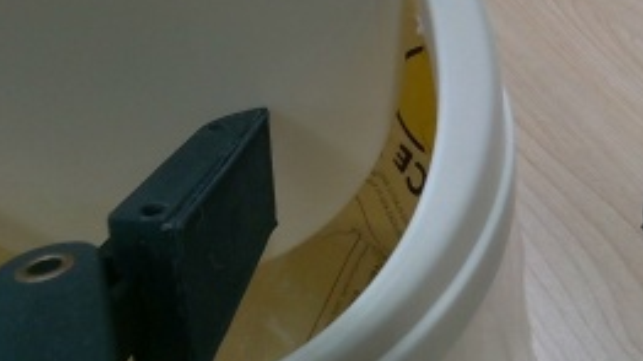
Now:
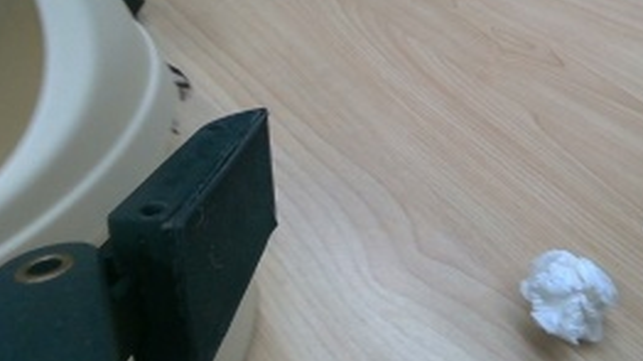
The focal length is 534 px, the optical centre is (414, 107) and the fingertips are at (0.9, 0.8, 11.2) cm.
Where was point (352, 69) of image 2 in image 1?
[573, 72]
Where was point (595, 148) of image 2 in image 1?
out of view
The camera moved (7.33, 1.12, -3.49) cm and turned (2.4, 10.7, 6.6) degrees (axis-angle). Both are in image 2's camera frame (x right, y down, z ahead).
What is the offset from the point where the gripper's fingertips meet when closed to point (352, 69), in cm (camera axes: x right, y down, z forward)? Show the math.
Same point in image 1: (573, 72)
Lens distortion: small
Without the rotation = (573, 72) rotated by (-2.4, -10.7, -6.6) degrees = (465, 84)
Disparity in x = 465 - 352 = 113 px
Pixels from centre = 465 - 414 = 51 px
Depth = (focal length * move right - pixels from centre * move ahead) / disparity = (534 * 7.33 - 51 * (-3.49)) / 113 = (3914.22 - (-177.99)) / 113 = 4092.21 / 113 = 36.2 cm
Right of the camera = (x - centre x) * depth / focal length = (352 - 414) * 36.2 / 534 = -4.2 cm
Down from the camera = (y - centre y) * depth / focal length = (69 - 107) * 36.2 / 534 = -2.6 cm
From the fingertips = (right, down, depth) - fingertips = (-4.2, -2.6, 36.2) - (0.9, 0.8, 11.2) = (-5.1, -3.4, 25.0) cm
Between the fingers? no
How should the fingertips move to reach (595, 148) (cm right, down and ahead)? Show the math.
Same point in image 1: out of view, so can't triangulate
Depth by eye ~ 29.5 cm
Right of the camera = (x - centre x) * depth / focal length = (595 - 414) * 29.5 / 534 = 10.0 cm
Down from the camera = (y - centre y) * depth / focal length = (148 - 107) * 29.5 / 534 = 2.3 cm
From the fingertips = (right, down, depth) - fingertips = (10.0, 2.3, 29.5) - (0.9, 0.8, 11.2) = (9.1, 1.5, 18.3) cm
Between the fingers? no
